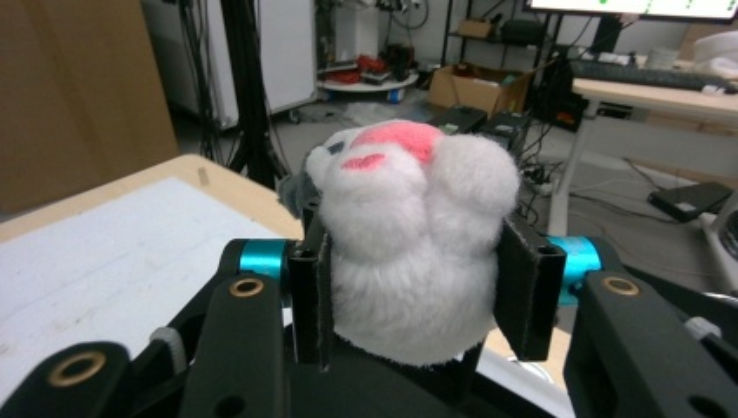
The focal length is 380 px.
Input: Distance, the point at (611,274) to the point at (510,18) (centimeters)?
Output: 316.0 centimeters
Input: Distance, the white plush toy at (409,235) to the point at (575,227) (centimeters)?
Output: 173.8 centimeters
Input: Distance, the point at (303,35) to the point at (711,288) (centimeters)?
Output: 242.8 centimeters
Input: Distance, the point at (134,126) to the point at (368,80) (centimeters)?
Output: 165.5 centimeters
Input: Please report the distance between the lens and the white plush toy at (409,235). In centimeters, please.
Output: 8.6 centimeters
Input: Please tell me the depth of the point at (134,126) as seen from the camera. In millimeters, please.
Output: 1772 millimeters
